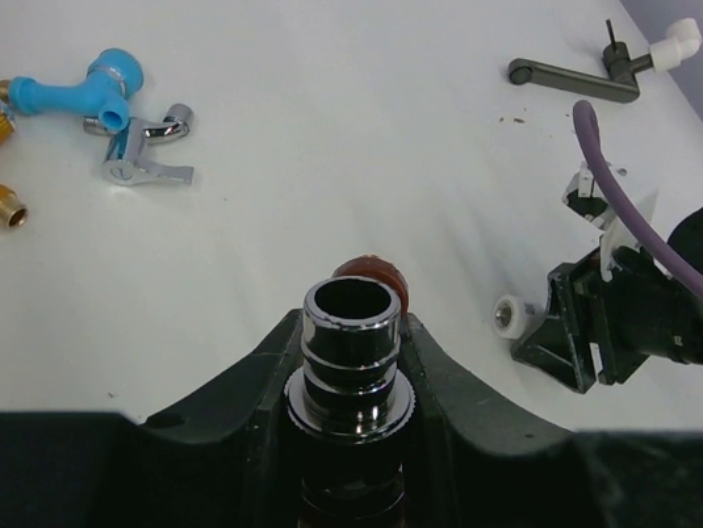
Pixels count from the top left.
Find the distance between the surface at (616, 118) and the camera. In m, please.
0.657m

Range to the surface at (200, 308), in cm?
38.4cm

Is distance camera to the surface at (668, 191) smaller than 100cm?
Yes

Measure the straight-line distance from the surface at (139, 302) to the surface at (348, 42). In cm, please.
35.6cm

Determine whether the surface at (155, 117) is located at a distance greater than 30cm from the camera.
Yes

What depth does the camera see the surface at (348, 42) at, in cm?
55.1cm

